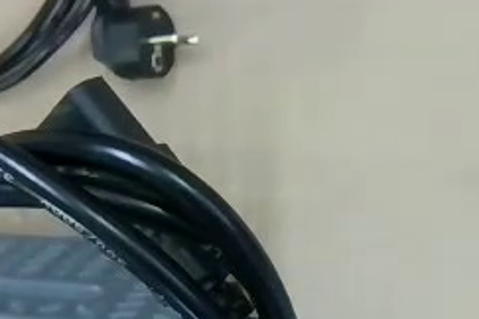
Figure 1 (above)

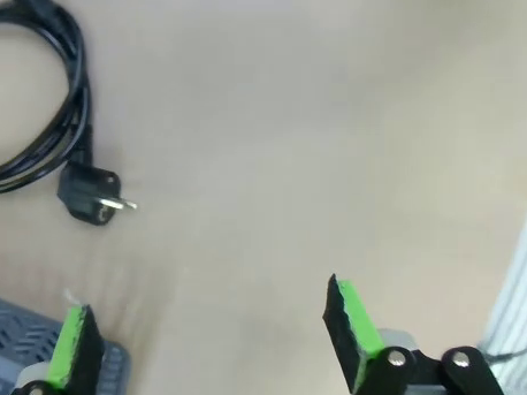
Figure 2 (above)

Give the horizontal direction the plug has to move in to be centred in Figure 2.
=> right
